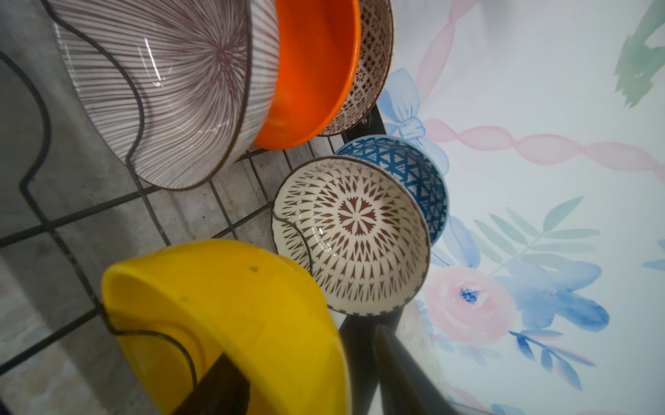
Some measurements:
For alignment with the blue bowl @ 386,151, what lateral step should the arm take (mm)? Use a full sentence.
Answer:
Measured left/right from the fingertips, the blue bowl @ 386,151 sits 64 mm to the right.
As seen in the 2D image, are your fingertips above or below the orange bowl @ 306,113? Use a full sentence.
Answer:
The fingertips appear below the orange bowl @ 306,113 in the 2D image.
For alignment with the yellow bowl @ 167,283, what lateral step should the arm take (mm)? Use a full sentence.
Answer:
Measured left/right from the fingertips, the yellow bowl @ 167,283 sits 39 mm to the left.
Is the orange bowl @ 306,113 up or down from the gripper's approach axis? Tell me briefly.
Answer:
Move the gripper up.
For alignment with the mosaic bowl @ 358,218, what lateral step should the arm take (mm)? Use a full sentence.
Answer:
Measured left/right from the fingertips, the mosaic bowl @ 358,218 sits 40 mm to the right.
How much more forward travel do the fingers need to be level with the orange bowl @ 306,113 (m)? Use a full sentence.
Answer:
In the pointing direction, the distance still to close between the jaws and the orange bowl @ 306,113 is 0.102 m.
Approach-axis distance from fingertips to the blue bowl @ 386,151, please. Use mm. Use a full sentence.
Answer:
The fingertips would draw even with the blue bowl @ 386,151 after a forward move of 136 mm.
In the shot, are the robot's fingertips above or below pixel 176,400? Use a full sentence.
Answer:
In the shot, the robot's fingertips are above pixel 176,400.
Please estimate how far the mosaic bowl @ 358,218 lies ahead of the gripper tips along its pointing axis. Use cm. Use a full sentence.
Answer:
In the gripper's forward direction, the gap from the tips to the mosaic bowl @ 358,218 measures 11.3 cm.
